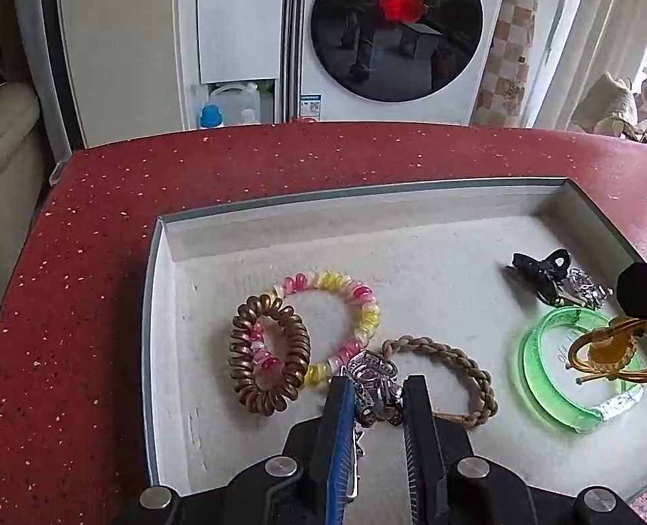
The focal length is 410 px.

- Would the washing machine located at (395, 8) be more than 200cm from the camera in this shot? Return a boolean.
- False
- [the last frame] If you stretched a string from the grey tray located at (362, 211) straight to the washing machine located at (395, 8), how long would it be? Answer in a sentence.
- The distance of the grey tray located at (362, 211) from the washing machine located at (395, 8) is about 98.3cm.
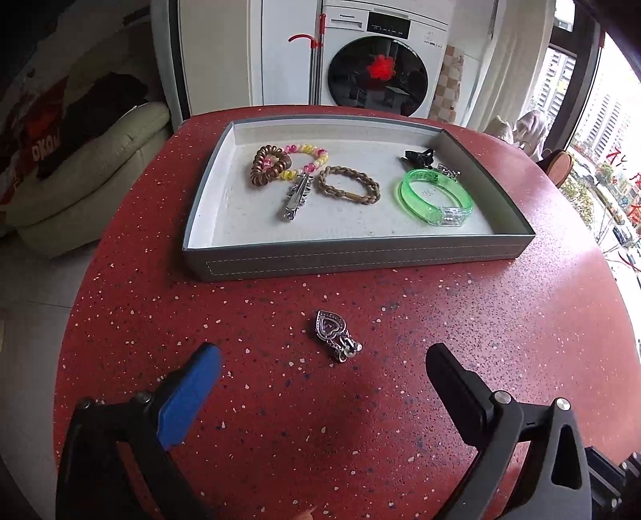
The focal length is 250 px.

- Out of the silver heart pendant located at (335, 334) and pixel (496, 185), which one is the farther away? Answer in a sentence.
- When the silver heart pendant located at (335, 334) and pixel (496, 185) are compared by camera distance, the farther is pixel (496, 185).
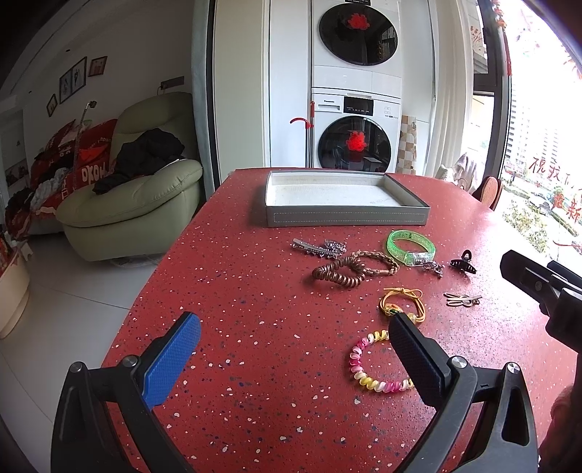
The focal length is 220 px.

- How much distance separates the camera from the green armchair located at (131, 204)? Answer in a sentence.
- The green armchair located at (131, 204) lies at roughly 83.9cm from the camera.
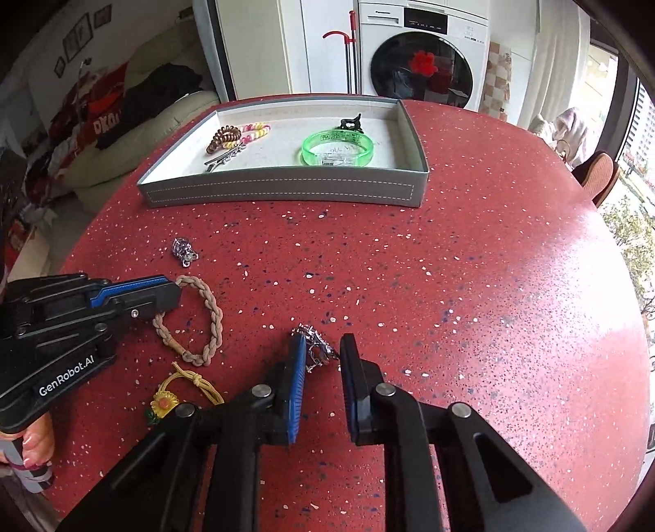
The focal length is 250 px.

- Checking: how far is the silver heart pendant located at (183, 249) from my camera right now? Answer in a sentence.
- The silver heart pendant located at (183, 249) lies at roughly 18.4cm from the camera.
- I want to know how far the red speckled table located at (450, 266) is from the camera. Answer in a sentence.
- The distance between the lens and the red speckled table located at (450, 266) is 16.2cm.
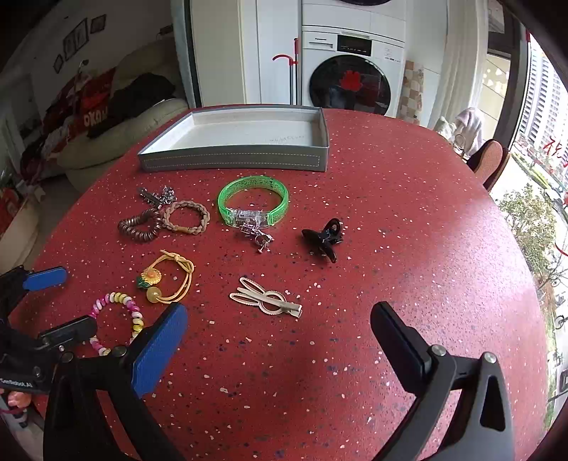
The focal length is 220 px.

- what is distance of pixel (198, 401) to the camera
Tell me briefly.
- From the viewpoint of this photo, pixel (198, 401) is 11.0cm away.
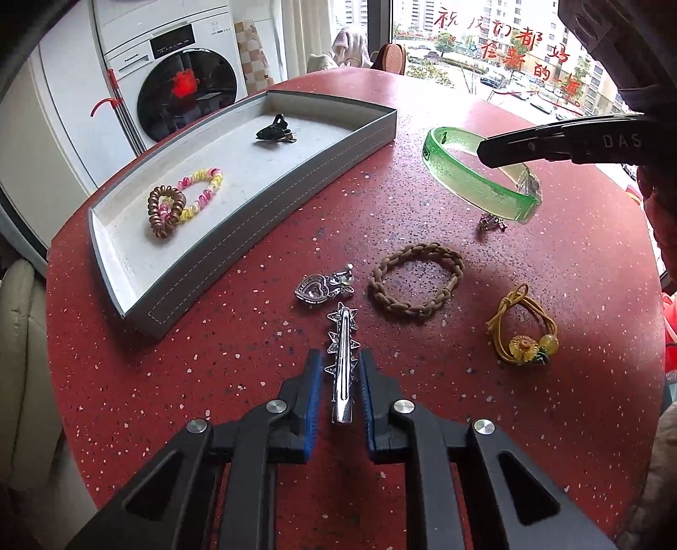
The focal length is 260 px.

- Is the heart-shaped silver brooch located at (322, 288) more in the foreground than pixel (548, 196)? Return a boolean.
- True
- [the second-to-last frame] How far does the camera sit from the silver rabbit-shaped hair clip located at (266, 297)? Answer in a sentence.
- The silver rabbit-shaped hair clip located at (266, 297) sits 16.0cm from the camera.
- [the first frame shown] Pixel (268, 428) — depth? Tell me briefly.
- The camera is separated from pixel (268, 428) by 17.1cm.
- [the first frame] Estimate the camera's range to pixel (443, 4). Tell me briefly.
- The camera sees pixel (443, 4) at a depth of 95.4cm.
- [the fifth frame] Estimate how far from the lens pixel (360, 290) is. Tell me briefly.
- The picture puts pixel (360, 290) at a depth of 16.4cm.
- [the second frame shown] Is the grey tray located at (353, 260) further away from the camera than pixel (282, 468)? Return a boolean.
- True
